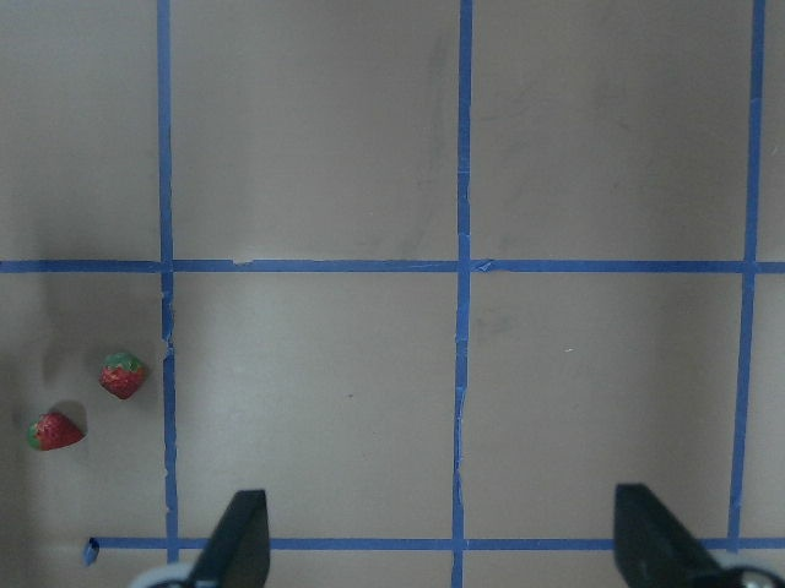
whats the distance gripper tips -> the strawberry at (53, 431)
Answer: 406 millimeters
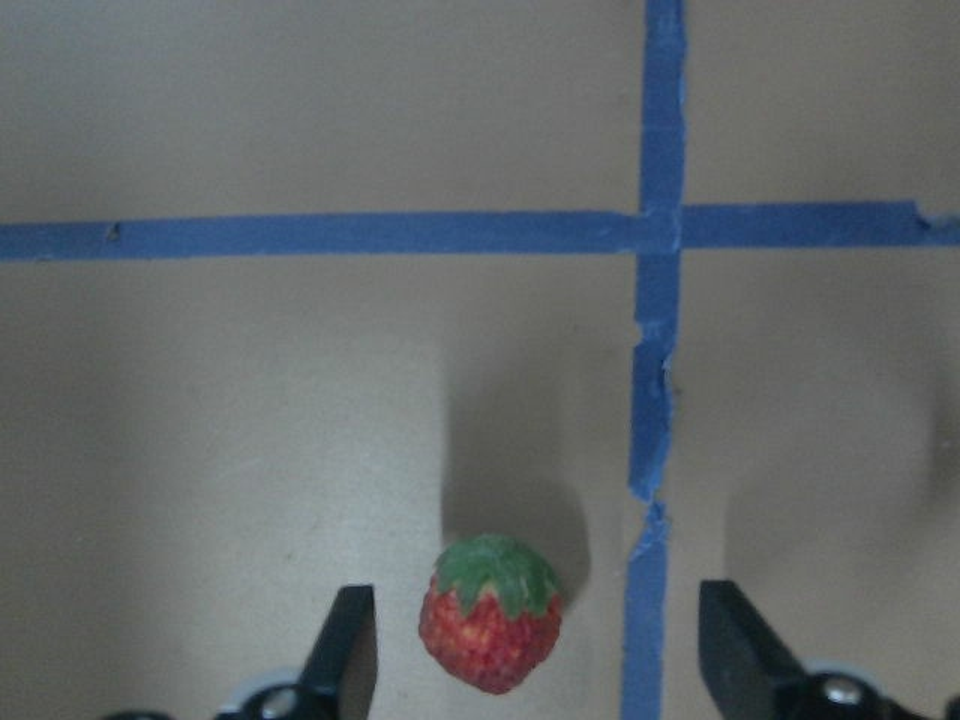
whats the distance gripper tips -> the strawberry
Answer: 20 millimeters
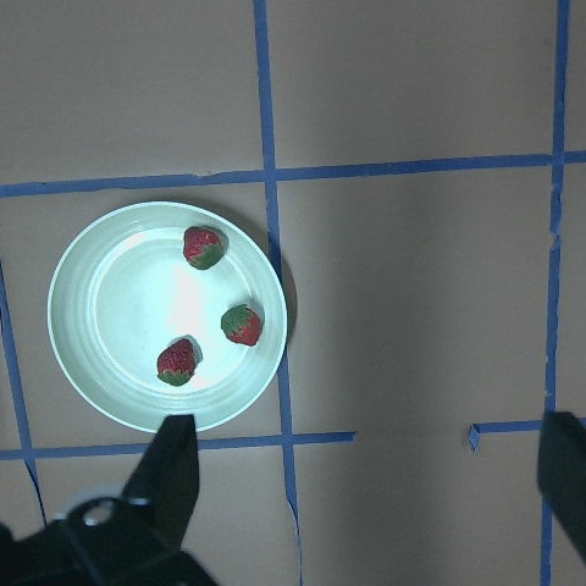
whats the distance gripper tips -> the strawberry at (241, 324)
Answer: 313 millimeters
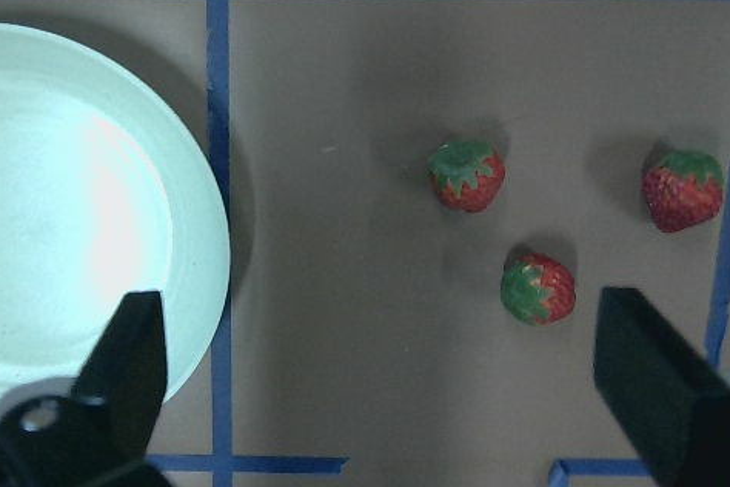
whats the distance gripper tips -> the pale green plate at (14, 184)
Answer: 222 millimeters
